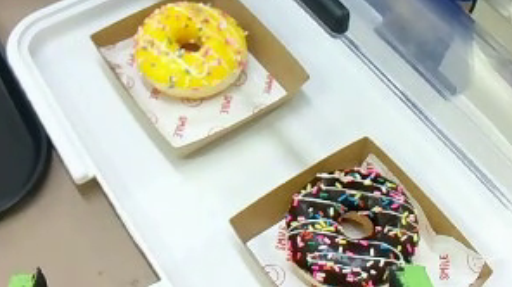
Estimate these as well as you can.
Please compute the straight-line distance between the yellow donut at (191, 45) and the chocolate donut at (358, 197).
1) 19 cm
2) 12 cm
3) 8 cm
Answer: 1) 19 cm
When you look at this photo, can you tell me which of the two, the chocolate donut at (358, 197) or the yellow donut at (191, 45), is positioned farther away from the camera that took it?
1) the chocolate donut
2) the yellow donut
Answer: 2) the yellow donut
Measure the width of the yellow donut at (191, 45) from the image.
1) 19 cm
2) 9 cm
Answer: 2) 9 cm
